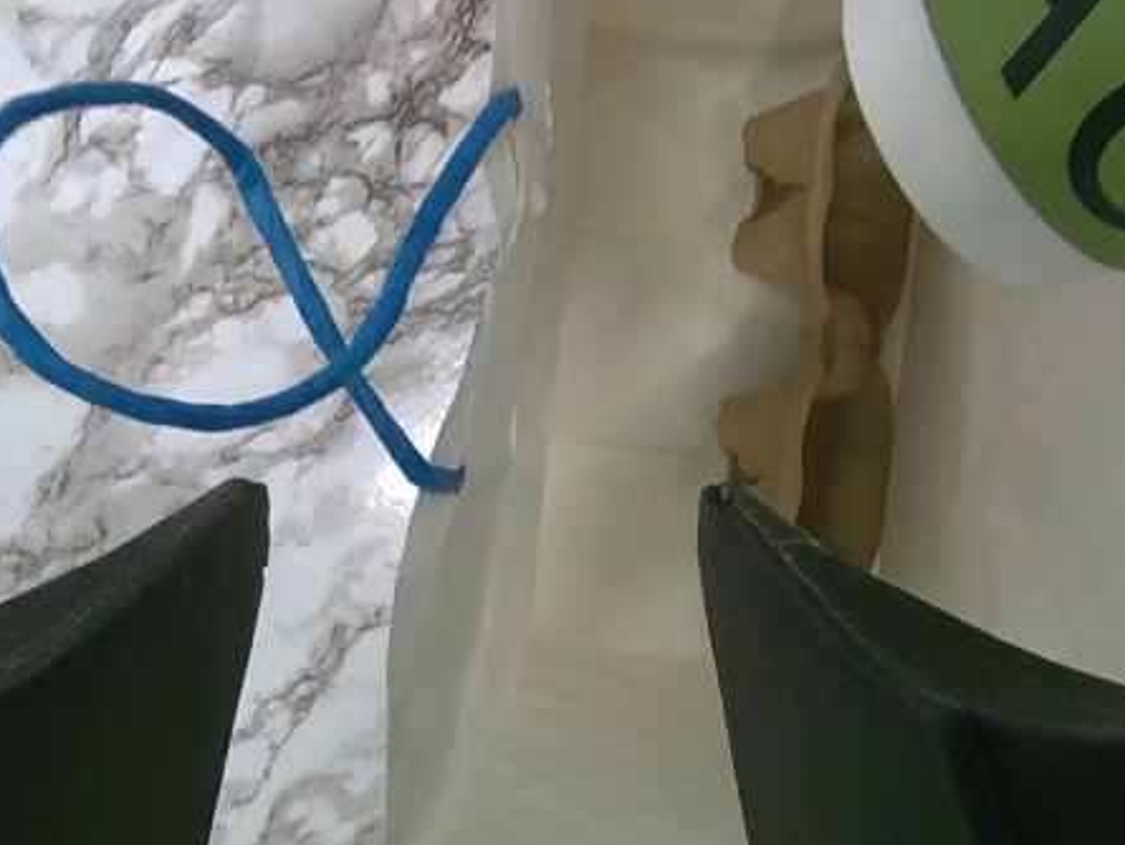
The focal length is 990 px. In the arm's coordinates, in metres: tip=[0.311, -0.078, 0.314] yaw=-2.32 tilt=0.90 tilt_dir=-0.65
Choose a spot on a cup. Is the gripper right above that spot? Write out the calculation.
Cup: pixel (1085, 34)
Where the gripper would land: (594, 429)
Offset right in the picture: about 0.076 m
Offset up in the picture: about 0.057 m
Picture right, in the arm's axes = (cos(yaw), sin(yaw)) = (cos(-2.32), sin(-2.32)) = (-0.681, -0.732)
Picture up, in the arm's axes = (-sin(yaw), cos(yaw)) = (0.732, -0.681)
Move = offset right * picture right + offset up * picture up = 0.076 * (-0.681, -0.732) + 0.057 * (0.732, -0.681) = (-0.010, -0.094) m
Target = tip + move = (0.311, -0.078) + (-0.010, -0.094) = (0.301, -0.172) m
Length of the move = sqrt((-0.010)^2 + (-0.094)^2) = 0.095 m
Lined up (within 0.02 m)? 0.095 >= 0.02, so no
